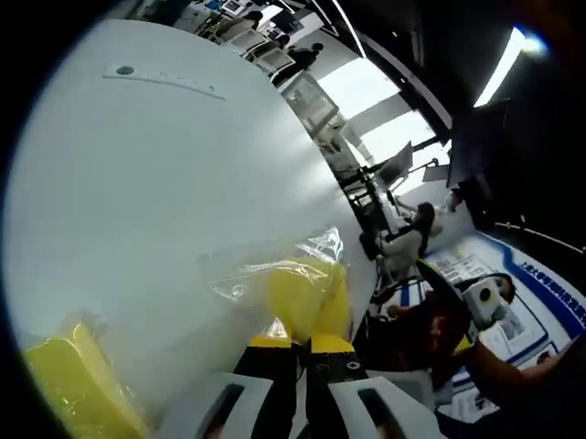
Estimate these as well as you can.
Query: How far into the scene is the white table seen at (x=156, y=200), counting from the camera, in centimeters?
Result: 14.2 cm
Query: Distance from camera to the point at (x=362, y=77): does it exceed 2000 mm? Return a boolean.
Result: true
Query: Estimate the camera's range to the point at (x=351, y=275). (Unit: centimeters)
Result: 43.3 cm
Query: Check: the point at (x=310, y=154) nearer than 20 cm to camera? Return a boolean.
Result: false
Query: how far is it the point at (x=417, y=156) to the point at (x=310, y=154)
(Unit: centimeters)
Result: 308.4 cm
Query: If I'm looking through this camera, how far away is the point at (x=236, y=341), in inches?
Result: 6.2 in
